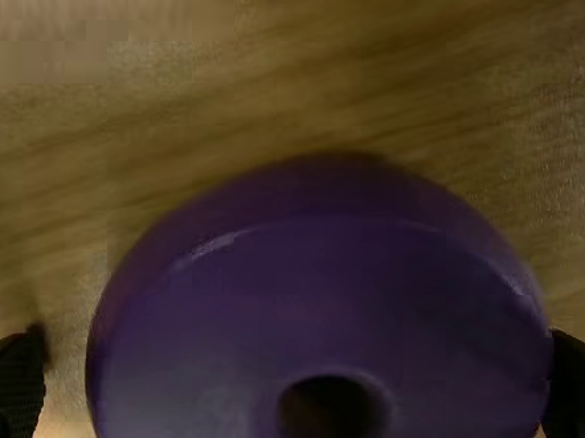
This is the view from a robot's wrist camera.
Looking at this photo, what's the depth of the surface at (x=41, y=46)?
a: 0.051m
b: 0.073m
c: 0.025m
d: 0.036m
b
The surface at (x=514, y=365) — depth?
a: 0.149m
b: 0.082m
c: 0.046m
b
What depth does the camera see the surface at (x=180, y=418) at?
a: 0.047m
b: 0.082m
c: 0.027m
d: 0.142m
b
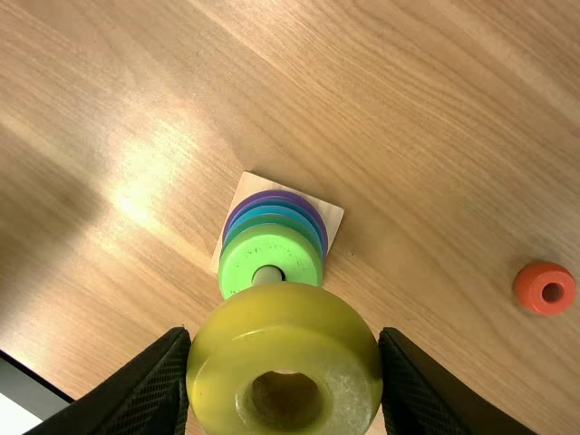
Looking at this photo, what's the depth of the surface at (x=572, y=214)?
a: 0.287m
b: 0.621m
a
The surface at (x=334, y=407) — depth?
a: 0.080m
b: 0.158m
a
What depth does the camera see the surface at (x=361, y=175) at?
a: 0.609m
b: 0.133m
c: 0.284m
c
